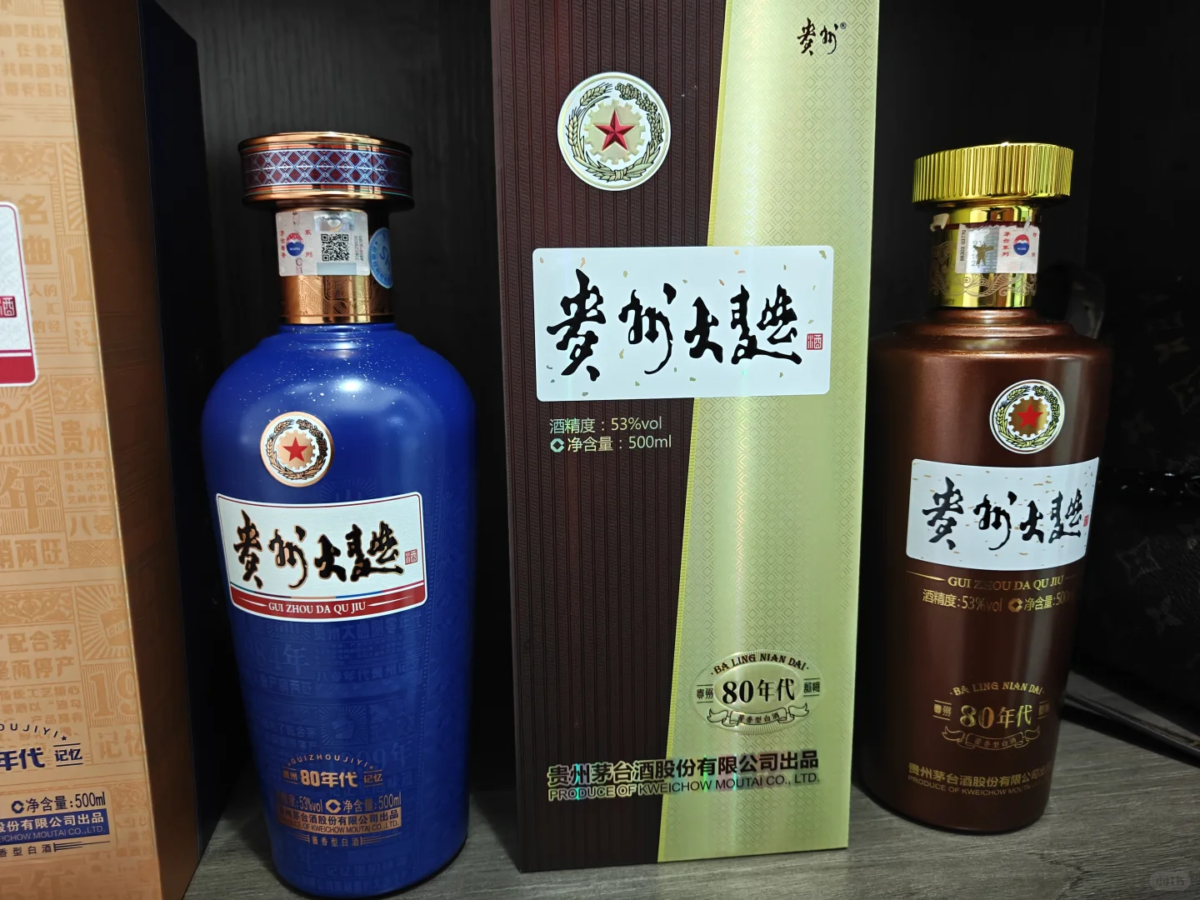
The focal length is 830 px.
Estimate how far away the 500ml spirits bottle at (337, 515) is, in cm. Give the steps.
Edge pixels: (337, 131), (337, 899)
Real size ≈ 25.8 cm
Apparent size = 899 - 131 = 768 px
Depth = focal length × real size / apparent size = 830 × 25.8 / 768 = 27.9 cm
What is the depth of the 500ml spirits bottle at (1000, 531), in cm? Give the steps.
Edge pixels: (1009, 142), (953, 829)
Real size ≈ 25.2 cm
Apparent size = √((1009 - 953)² + (829 - 142)²) = 689 px
Depth = focal length × real size / apparent size = 830 × 25.2 / 689 = 30.4 cm
